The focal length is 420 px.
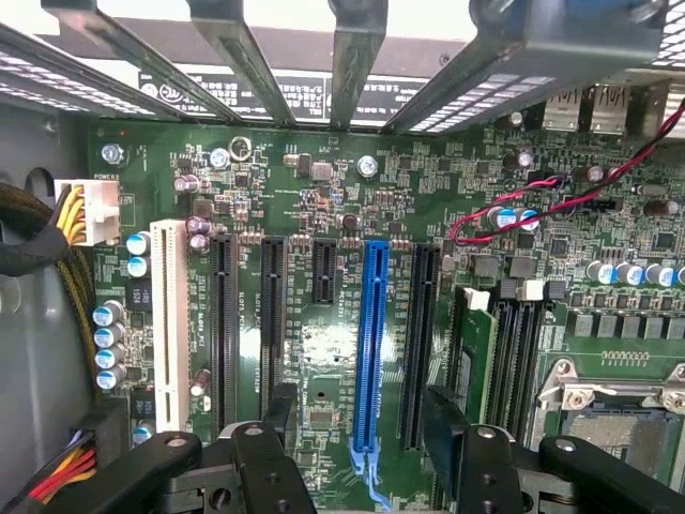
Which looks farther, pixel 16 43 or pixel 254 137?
pixel 254 137

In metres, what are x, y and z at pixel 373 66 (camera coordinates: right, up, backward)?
(0.006, 0.037, -0.080)

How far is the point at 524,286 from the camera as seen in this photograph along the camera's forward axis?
0.526 ft

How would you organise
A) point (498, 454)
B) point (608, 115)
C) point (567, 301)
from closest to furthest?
point (498, 454) < point (608, 115) < point (567, 301)

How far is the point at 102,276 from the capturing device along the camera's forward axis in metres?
0.17

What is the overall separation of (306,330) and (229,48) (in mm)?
126

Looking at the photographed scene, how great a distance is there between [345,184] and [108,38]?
10.8cm

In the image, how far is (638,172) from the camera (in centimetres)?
17.3

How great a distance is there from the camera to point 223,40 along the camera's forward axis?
0.07 m

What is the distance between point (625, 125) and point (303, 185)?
0.12 metres

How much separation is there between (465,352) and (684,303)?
0.10m

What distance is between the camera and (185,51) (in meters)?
0.08

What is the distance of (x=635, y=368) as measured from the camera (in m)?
0.19

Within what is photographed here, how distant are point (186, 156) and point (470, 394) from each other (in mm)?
145

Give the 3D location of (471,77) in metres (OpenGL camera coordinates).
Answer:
(0.024, 0.034, -0.078)

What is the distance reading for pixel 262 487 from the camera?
0.07 metres

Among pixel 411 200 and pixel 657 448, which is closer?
pixel 411 200

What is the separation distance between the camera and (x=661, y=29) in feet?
0.20

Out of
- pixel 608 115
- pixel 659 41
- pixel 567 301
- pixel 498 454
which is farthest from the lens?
pixel 567 301

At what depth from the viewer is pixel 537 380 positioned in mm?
187

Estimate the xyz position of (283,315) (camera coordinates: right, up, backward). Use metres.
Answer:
(-0.025, -0.022, -0.177)

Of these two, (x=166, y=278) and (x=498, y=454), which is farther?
(x=166, y=278)

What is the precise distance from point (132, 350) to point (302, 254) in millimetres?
83
